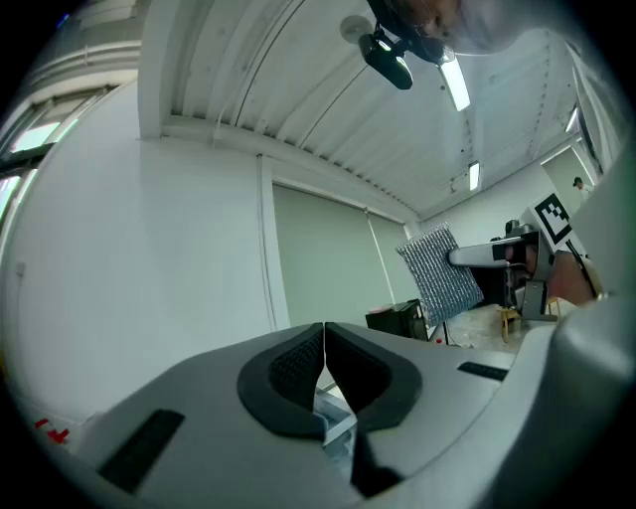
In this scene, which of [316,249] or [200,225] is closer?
[200,225]

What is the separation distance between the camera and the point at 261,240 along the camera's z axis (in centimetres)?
104.6

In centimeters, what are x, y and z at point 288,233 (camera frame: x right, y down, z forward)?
(-30.1, -16.9, 139.9)

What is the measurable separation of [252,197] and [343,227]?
1199mm

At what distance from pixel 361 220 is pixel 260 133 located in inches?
70.84

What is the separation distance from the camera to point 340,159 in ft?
5.701

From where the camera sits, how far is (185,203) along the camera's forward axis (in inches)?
30.76

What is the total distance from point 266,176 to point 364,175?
1510 millimetres

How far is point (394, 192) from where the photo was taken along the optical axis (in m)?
2.646

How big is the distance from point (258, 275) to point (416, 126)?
2.225 m

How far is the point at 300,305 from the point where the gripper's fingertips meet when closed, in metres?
1.166

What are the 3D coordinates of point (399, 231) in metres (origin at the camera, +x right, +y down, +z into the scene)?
(1.893, -0.472, 3.320)

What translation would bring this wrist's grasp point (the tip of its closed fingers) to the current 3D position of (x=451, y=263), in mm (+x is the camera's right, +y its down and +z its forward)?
(176, -35, 61)

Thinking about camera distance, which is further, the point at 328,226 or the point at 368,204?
the point at 368,204

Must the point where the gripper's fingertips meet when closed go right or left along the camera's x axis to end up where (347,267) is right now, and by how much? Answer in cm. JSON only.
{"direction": "right", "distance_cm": 30.3}

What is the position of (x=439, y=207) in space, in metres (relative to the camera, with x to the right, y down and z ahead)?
(3.085, -1.132, 3.210)

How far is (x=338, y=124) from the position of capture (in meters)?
1.244

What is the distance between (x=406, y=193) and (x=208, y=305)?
3.441 meters

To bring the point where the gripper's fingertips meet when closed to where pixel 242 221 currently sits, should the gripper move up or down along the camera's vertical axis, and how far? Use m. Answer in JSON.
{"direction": "up", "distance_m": 0.270}

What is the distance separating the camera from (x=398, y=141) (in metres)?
1.485

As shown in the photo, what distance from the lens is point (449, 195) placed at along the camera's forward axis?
2.752m

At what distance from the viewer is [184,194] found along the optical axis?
79.0 centimetres

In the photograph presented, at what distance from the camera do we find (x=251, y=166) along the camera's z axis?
4.058 feet

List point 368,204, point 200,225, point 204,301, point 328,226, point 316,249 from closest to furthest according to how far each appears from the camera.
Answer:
point 204,301 < point 200,225 < point 316,249 < point 328,226 < point 368,204

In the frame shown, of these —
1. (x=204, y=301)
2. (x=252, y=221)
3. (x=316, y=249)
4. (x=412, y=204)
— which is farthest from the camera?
(x=412, y=204)

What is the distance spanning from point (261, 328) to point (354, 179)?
2150 mm

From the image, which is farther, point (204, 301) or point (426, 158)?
point (426, 158)
